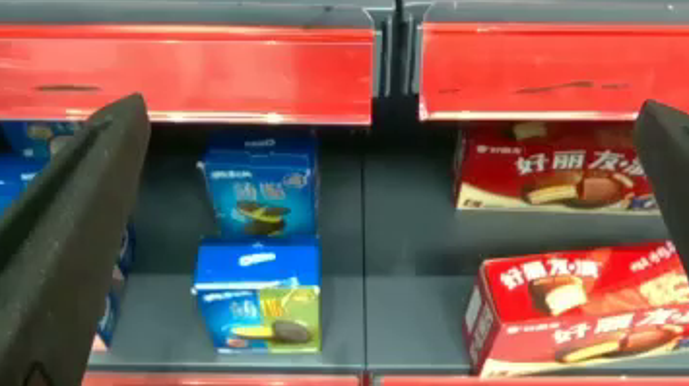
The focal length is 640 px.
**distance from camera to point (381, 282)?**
602 millimetres

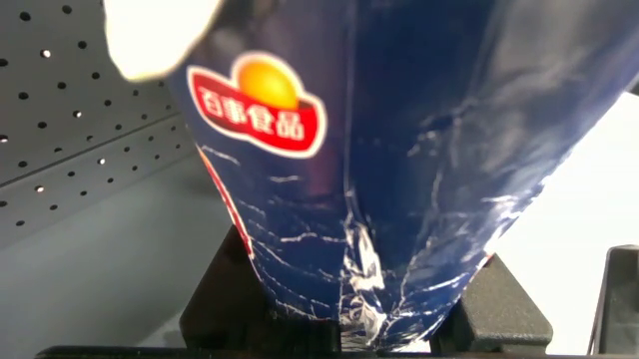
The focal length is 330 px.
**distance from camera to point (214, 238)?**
291 millimetres

